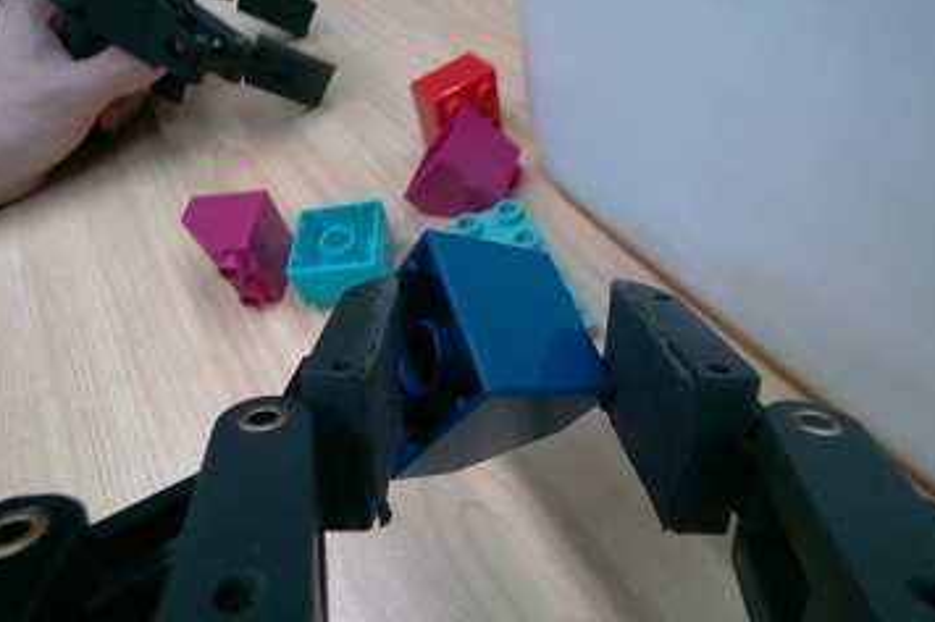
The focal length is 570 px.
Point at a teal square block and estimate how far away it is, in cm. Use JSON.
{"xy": [340, 250], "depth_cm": 20.0}
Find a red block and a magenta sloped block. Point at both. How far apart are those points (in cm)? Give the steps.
Red block: pixel (455, 90), depth ~ 22.9 cm
Magenta sloped block: pixel (466, 166), depth ~ 21.0 cm
Offset across the image ~ 3.6 cm
Depth offset = 22.9 - 21.0 = 1.9 cm
Total distance = sqrt(offset across the image**2 + depth offset**2) = sqrt(3.6**2 + 1.9**2) = 4.1 cm
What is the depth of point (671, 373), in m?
0.079
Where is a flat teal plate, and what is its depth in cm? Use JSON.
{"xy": [510, 229], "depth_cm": 20.7}
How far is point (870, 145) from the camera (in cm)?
10.0
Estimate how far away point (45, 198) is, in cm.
29.0
